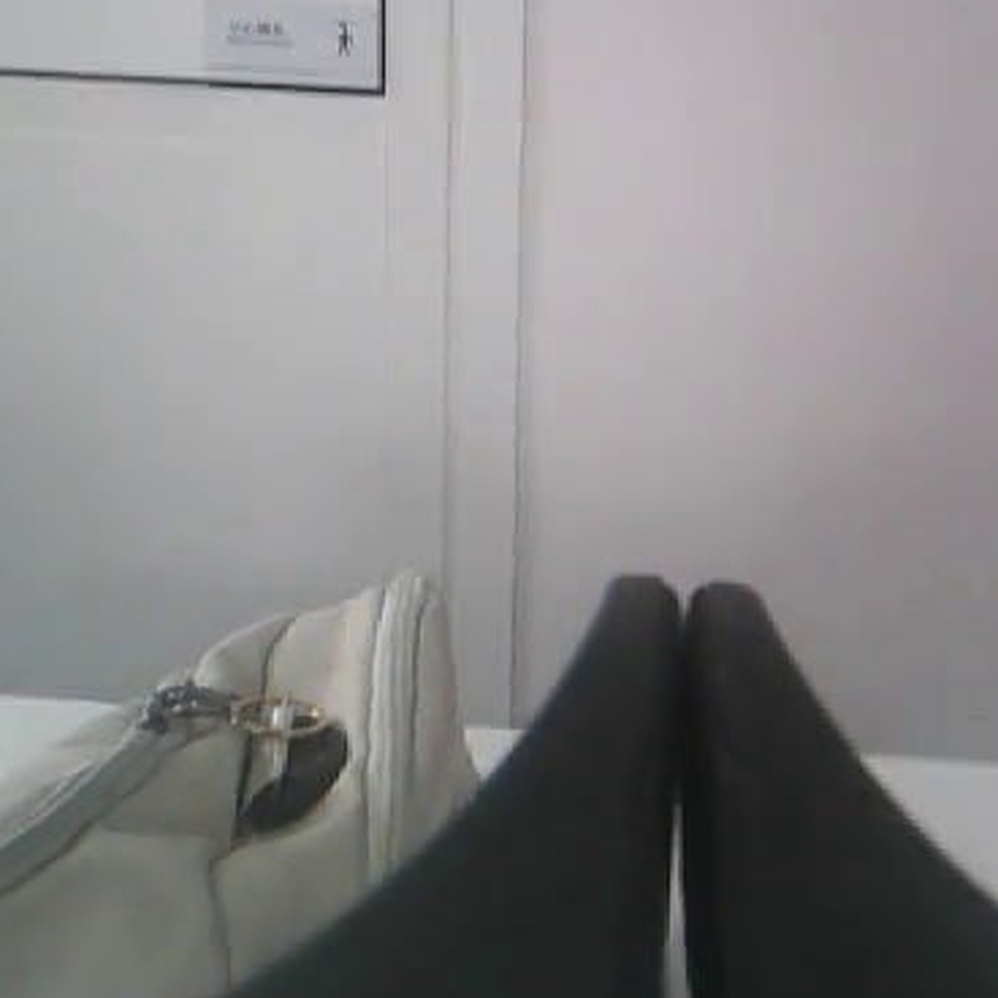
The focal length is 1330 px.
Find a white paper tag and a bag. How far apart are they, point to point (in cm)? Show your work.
White paper tag: pixel (280, 42), depth ≈ 111.5 cm
Bag: pixel (98, 890), depth ≈ 34.5 cm
Difference across the image ≈ 42.1 cm
Depth difference = 111.5 - 34.5 = 77.0 cm
Straight-line distance = √(difference across the image² + depth difference²) = √(42.1² + 77.0²) = 87.8 cm
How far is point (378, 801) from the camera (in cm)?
40.2
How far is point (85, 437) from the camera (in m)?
1.189
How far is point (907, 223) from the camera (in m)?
1.082
